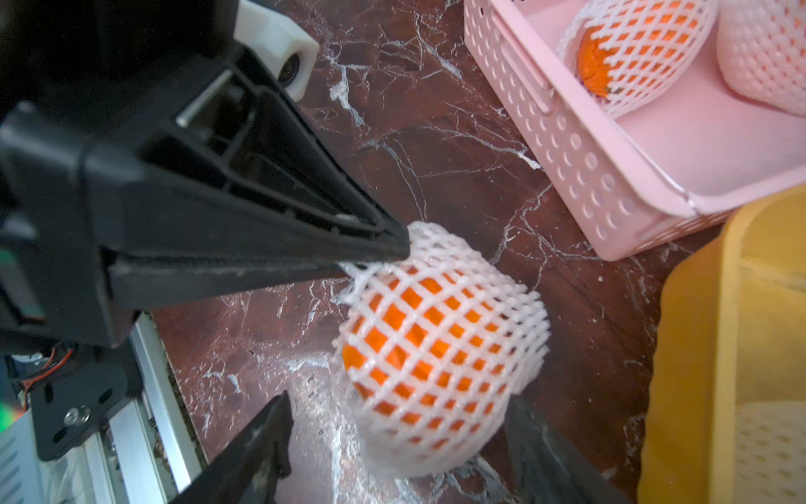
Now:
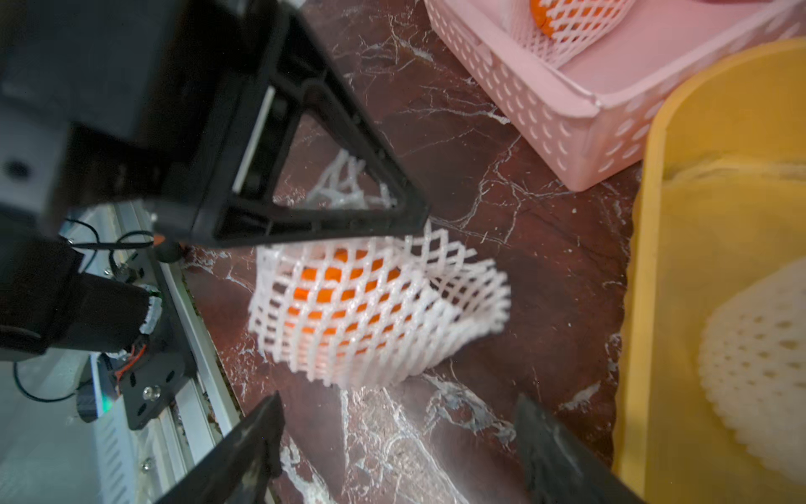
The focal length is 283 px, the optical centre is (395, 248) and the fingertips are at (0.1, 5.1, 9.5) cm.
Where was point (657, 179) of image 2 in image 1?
[734, 284]
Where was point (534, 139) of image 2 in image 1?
[571, 197]
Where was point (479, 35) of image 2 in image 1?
[552, 84]
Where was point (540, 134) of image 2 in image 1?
[582, 196]
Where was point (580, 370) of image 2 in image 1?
[599, 450]
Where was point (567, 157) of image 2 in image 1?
[613, 230]
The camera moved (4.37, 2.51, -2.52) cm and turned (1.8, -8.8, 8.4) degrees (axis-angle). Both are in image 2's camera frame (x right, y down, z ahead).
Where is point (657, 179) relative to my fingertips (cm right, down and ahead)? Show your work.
In image 1: (734, 284)
Lens distortion: small
Corrected for the turn = (734, 284) rotated by (-1.8, 8.8, -8.4) degrees = (869, 237)
Shift in x = 869 - 657 = 212 px
Pixels from centre = 869 - 395 = 474 px
Depth = (focal length × move right - pixels from centre × move ahead) / shift = (283 × 4.37 - 474 × (-2.52)) / 212 = (1236.71 - (-1194.48)) / 212 = 2431.19 / 212 = 11.5 cm
Right of the camera ≈ 10.7 cm
Down from the camera ≈ -2.6 cm
Offset = (right, down, depth) - fingertips = (10.7, -2.6, 11.5) - (0.1, 5.1, 9.5) = (10.6, -7.7, 2.0) cm
Between the fingers? no
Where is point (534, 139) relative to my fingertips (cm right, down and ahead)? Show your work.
In image 1: (571, 197)
Lens distortion: small
Corrected for the turn = (571, 197) rotated by (-1.8, 8.8, -8.4) degrees = (626, 170)
Shift in x = 626 - 534 = 92 px
Pixels from centre = 626 - 395 = 231 px
Depth = (focal length × move right - pixels from centre × move ahead) / shift = (283 × 4.37 - 231 × (-2.52)) / 92 = (1236.71 - (-582.12)) / 92 = 1818.83 / 92 = 19.8 cm
Right of the camera ≈ 9.7 cm
Down from the camera ≈ -7.1 cm
Offset = (right, down, depth) - fingertips = (9.7, -7.1, 19.8) - (0.1, 5.1, 9.5) = (9.6, -12.2, 10.3) cm
Between the fingers? no
